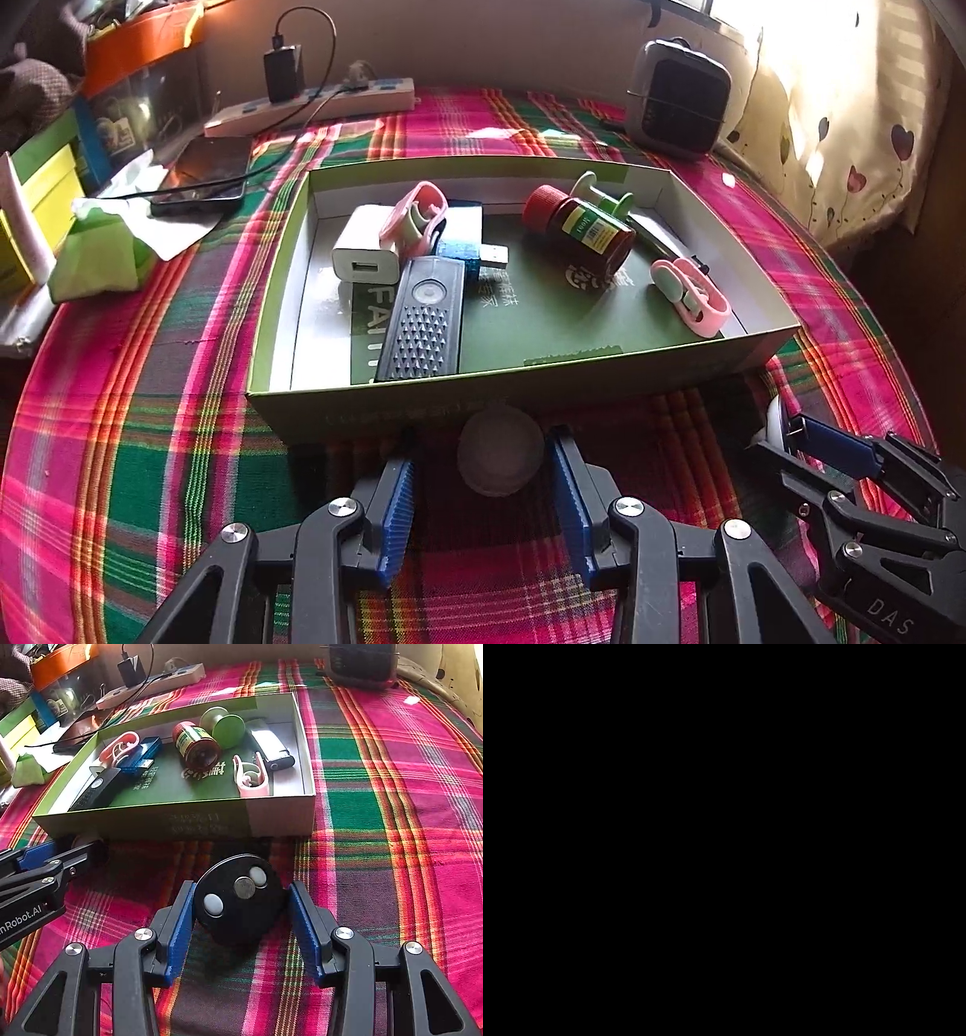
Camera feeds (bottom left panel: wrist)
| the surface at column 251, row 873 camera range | 5 inches |
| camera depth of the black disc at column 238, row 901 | 4 inches |
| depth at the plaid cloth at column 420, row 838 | 5 inches |
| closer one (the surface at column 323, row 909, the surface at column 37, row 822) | The surface at column 323, row 909 |
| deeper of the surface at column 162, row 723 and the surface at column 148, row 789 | The surface at column 162, row 723 |
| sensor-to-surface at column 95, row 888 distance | 6 inches |
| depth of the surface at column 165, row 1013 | 4 inches |
